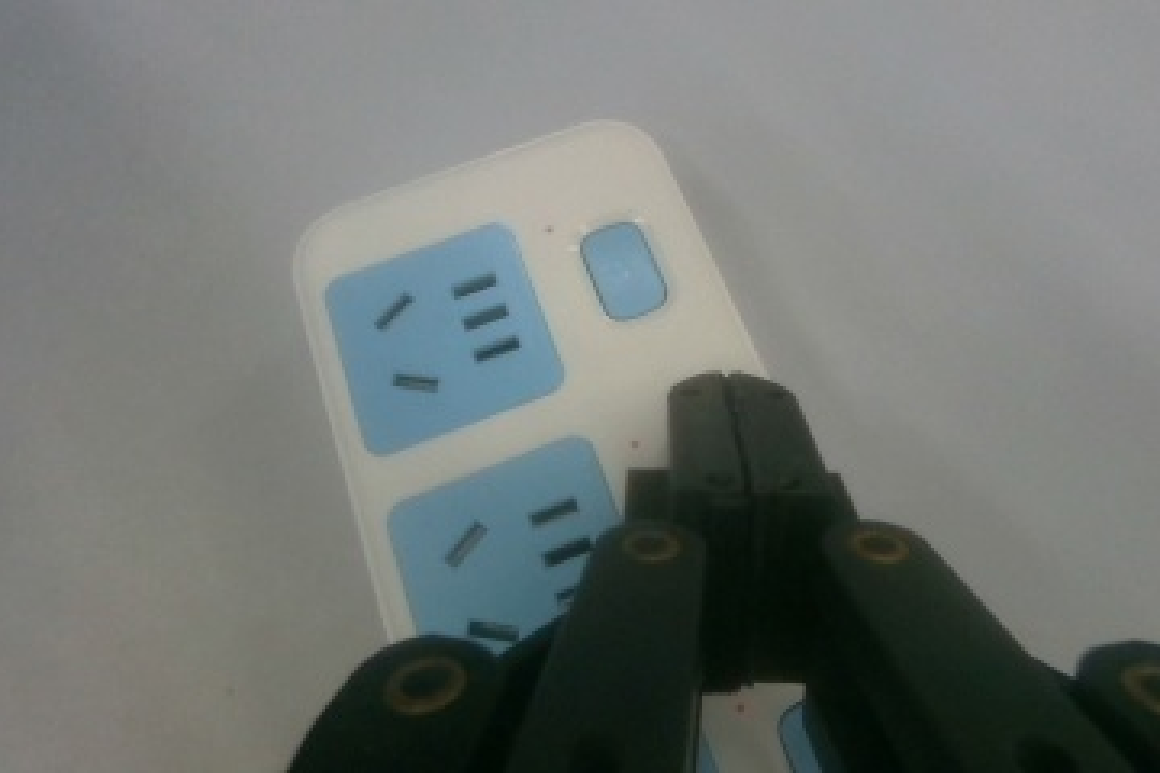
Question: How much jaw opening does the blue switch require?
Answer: 1.1 cm

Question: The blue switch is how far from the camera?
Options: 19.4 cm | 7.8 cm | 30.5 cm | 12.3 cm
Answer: 12.3 cm

